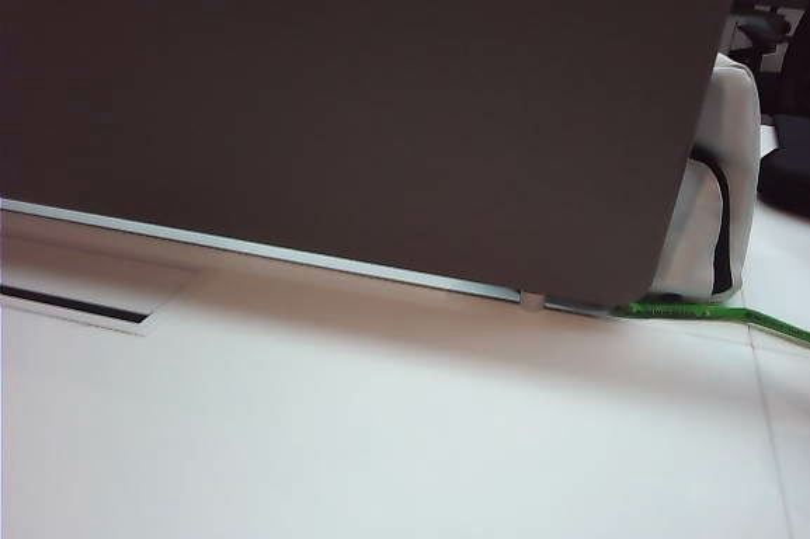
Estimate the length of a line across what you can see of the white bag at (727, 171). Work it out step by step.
Real size: about 19.5 cm
Edges: (692, 299), (753, 83)
Size in pixels = sqrt((753 - 692)^2 + (299 - 83)^2) = 224 px
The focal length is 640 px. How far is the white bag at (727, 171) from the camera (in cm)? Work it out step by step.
Depth = focal length * real size / size in pixels = 640 * 19.5 / 224 = 55.7 cm
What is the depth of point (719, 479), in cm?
44.8
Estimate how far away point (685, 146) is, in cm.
48.1
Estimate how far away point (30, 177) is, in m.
0.644
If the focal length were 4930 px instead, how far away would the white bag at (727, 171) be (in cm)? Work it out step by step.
Depth = focal length * real size / size in pixels = 4930 * 19.5 / 224 = 429.2 cm
